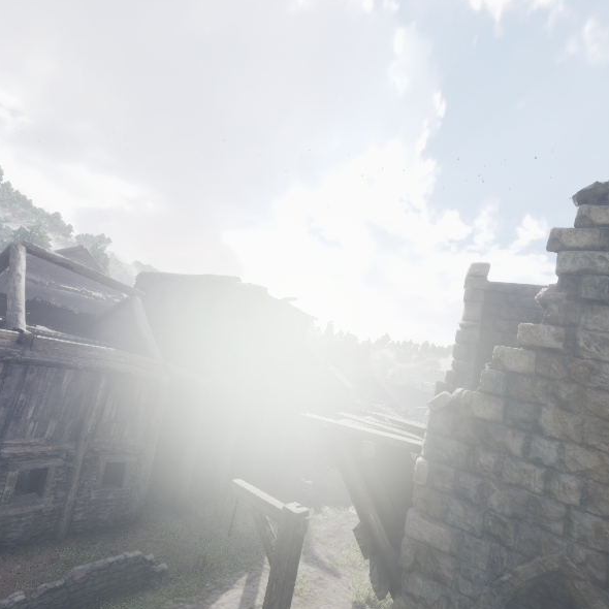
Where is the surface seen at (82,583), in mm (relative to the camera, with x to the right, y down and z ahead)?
(-5462, 6875, 8149)

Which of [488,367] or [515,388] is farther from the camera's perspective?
[488,367]

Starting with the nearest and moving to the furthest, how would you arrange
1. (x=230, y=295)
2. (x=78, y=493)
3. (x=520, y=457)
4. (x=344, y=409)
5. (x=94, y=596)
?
(x=520, y=457) < (x=94, y=596) < (x=78, y=493) < (x=230, y=295) < (x=344, y=409)

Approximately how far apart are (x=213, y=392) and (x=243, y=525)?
5.89 metres

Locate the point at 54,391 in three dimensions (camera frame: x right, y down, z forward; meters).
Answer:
(-7.70, 2.70, 10.29)

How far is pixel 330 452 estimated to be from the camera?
634 cm

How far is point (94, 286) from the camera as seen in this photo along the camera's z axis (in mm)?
28256

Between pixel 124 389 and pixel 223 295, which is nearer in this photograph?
pixel 124 389

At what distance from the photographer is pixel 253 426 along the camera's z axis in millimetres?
21294

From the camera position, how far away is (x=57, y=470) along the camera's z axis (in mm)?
10423

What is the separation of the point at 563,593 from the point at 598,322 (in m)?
8.01

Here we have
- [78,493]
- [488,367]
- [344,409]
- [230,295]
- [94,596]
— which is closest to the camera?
[488,367]

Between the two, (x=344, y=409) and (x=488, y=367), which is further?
(x=344, y=409)

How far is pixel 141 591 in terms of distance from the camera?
9.13m

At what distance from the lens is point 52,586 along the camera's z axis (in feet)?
25.1

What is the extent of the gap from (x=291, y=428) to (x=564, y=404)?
60.6 ft

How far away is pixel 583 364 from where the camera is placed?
4760 mm

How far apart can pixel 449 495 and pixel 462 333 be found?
16.0ft

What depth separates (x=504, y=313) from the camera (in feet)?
33.8

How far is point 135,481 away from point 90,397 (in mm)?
3843

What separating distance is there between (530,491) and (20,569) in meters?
12.3

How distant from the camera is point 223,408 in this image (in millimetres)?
19091

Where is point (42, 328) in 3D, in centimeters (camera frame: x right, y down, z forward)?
(-1083, 103, 1389)
